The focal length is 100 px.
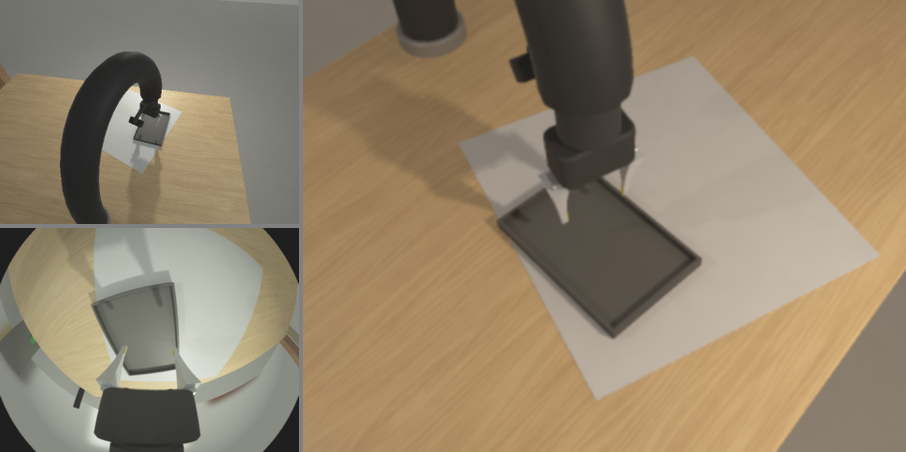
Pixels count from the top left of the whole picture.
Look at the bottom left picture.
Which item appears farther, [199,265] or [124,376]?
[124,376]

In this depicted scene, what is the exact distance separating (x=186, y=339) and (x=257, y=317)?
21.7 cm

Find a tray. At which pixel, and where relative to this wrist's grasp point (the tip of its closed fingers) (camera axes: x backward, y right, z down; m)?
(142, 327), offset (-0.022, -0.011, -0.030)

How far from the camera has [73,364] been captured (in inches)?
8.96

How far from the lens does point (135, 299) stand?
12.9 cm

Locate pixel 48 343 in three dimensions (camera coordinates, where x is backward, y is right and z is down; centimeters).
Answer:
(-18.0, -29.1, 1.0)

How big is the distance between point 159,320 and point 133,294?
0.179ft

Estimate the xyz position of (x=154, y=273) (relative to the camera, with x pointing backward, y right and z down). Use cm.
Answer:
(-11.0, 0.6, -8.8)

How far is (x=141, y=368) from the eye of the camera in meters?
0.221

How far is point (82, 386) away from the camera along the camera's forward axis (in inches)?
12.69

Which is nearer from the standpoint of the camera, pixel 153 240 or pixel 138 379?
pixel 153 240

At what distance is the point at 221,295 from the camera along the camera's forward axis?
12.2 cm

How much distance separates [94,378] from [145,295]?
11.24 inches

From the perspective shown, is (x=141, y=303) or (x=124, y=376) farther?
(x=124, y=376)

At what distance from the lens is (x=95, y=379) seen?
0.267m

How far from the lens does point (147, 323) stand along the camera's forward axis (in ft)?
0.501

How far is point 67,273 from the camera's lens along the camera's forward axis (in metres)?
0.095

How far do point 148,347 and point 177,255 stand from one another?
159mm
